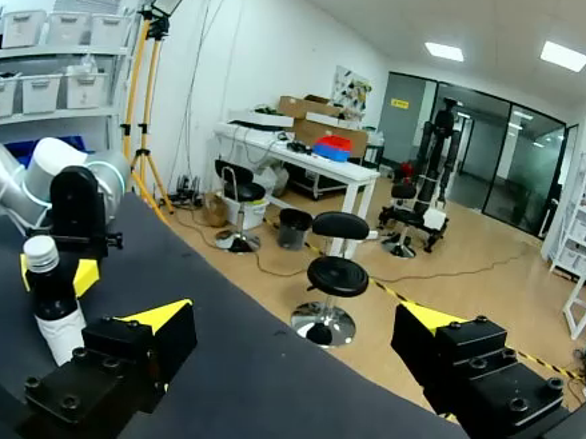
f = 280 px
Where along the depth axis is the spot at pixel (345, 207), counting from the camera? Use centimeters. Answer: 178.7 centimeters.
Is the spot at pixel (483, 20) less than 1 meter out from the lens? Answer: No.
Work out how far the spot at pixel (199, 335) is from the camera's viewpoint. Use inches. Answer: 15.3 inches.
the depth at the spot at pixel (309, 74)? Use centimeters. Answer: 313.7 centimeters.
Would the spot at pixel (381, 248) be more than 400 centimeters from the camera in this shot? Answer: No.
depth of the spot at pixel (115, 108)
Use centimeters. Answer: 146.5 centimeters.
